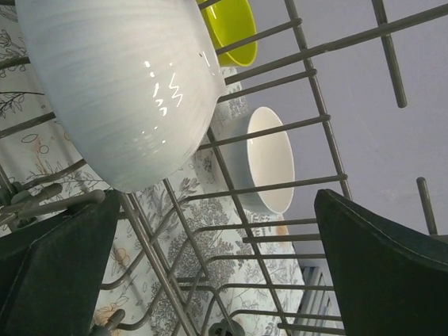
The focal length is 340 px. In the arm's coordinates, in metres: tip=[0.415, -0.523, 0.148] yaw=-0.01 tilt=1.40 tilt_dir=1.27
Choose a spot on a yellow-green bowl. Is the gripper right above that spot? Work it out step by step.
Yellow-green bowl: pixel (227, 15)
Where the gripper would land: (44, 217)
Offset right in the image ≈ 0.164 m
Offset up in the image ≈ 0.270 m
Image right, in the arm's axes = (cos(yaw), sin(yaw)) = (cos(-0.01), sin(-0.01)) = (1.000, -0.010)
Image up, in the arm's axes = (-sin(yaw), cos(yaw)) = (0.010, 1.000)
Move = offset right · image right + offset up · image up = 0.164 · (1.000, -0.010) + 0.270 · (0.010, 1.000) = (0.167, 0.268) m
New position = tip + move = (0.415, -0.523) + (0.167, 0.268) = (0.582, -0.255) m
Length of the move = √(0.167² + 0.268²) = 0.316 m
Lined up (within 0.02 m)? 0.316 ≥ 0.02, so no
